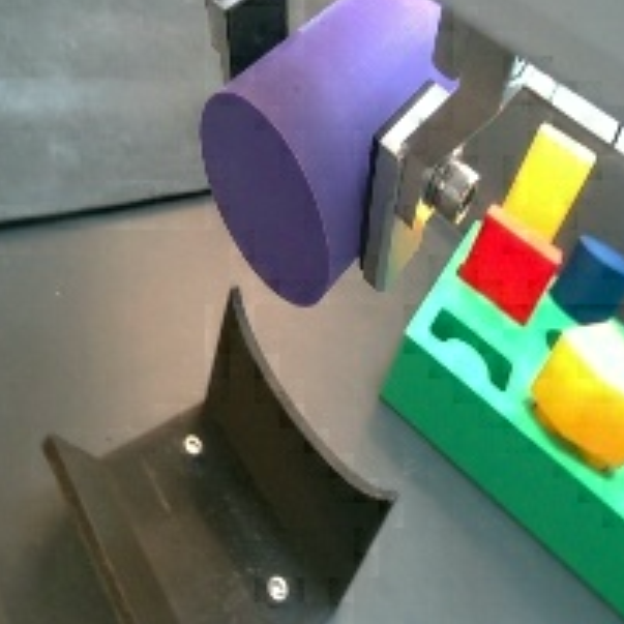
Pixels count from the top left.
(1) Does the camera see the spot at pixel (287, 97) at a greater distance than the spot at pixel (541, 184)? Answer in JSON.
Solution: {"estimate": false}
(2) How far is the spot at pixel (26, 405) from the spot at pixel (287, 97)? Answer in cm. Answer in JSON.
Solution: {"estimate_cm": 23.1}
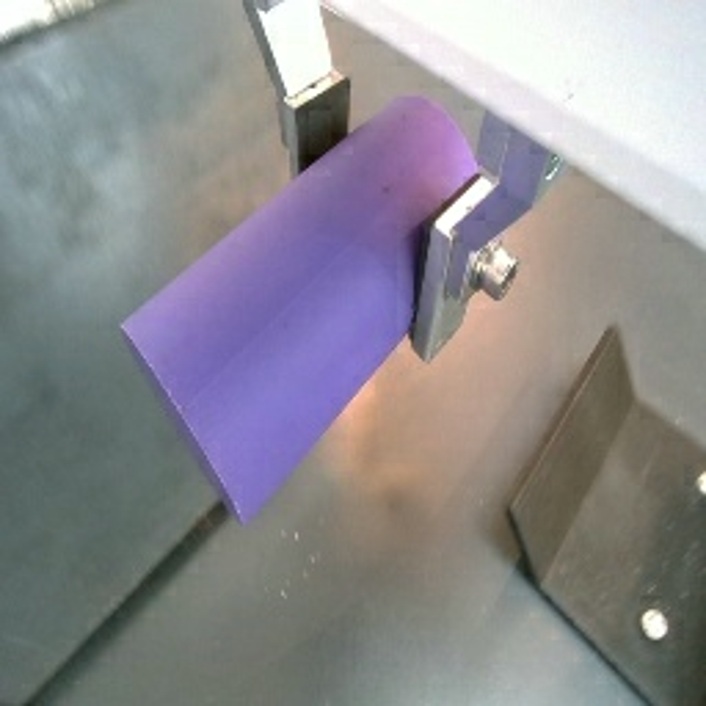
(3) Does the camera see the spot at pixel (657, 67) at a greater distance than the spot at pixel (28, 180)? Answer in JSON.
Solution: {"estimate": false}
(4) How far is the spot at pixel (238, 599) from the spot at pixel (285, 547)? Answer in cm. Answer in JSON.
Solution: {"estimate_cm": 3.1}
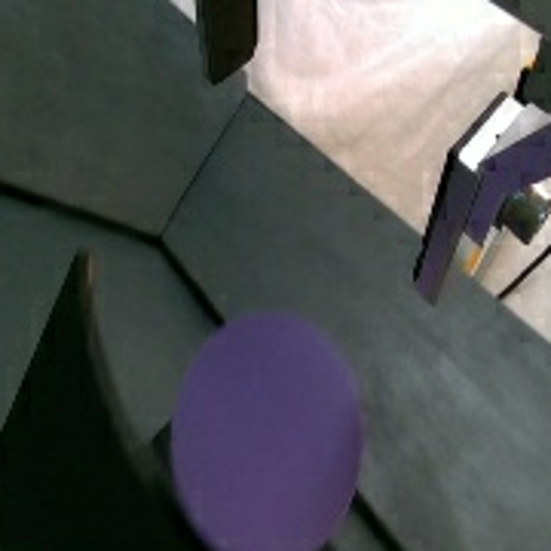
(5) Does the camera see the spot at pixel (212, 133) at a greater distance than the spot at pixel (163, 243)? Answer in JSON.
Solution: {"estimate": true}
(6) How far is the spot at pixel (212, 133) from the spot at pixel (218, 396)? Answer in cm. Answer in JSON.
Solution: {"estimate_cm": 44.8}
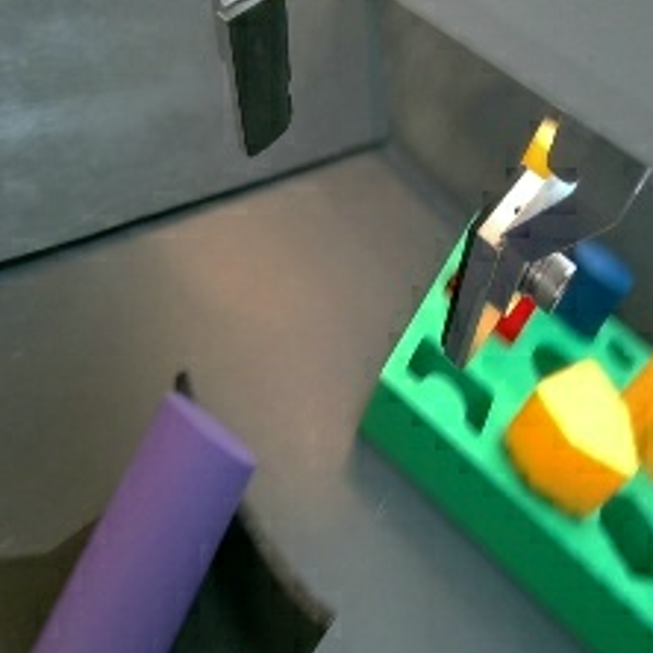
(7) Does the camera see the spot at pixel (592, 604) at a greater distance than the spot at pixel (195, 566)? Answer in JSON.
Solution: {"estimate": true}
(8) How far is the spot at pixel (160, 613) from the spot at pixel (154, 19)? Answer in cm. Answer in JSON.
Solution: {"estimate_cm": 37.1}
